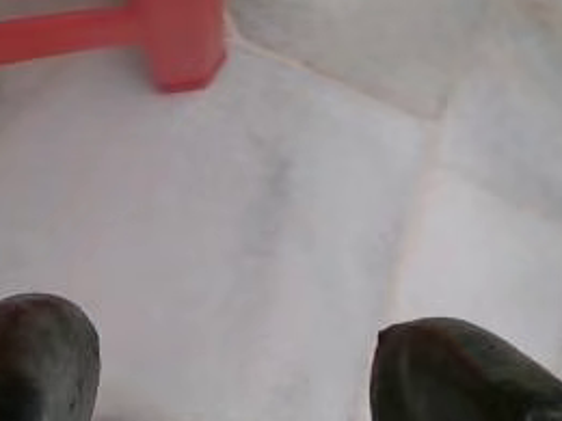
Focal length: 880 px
Say how far the spot at (x=228, y=33) is from the spot at (x=506, y=279).
A. 52.8 cm B. 15.7 cm C. 28.8 cm
C

Which is at a greater distance from the camera, the spot at (x=154, y=33) or the spot at (x=228, y=33)?
A. the spot at (x=154, y=33) B. the spot at (x=228, y=33)
B

Along the viewing direction, how far away is the spot at (x=113, y=44)?
A. 91.5 cm B. 55.9 cm C. 34.1 cm D. 20.9 cm
B

From this vantage point, how far off is the spot at (x=522, y=106)?
A. 149.2 cm B. 71.9 cm
B

For this image, determine the depth of the spot at (x=275, y=191).
A. 102.5 cm B. 67.0 cm
B

What is the direct line distance between the spot at (x=275, y=191) and the spot at (x=113, y=44)?
A. 63.7 cm B. 33.6 cm C. 17.7 cm
C

Is the spot at (x=506, y=279) in excess of 200 cm from the lens?
A. Yes B. No
B

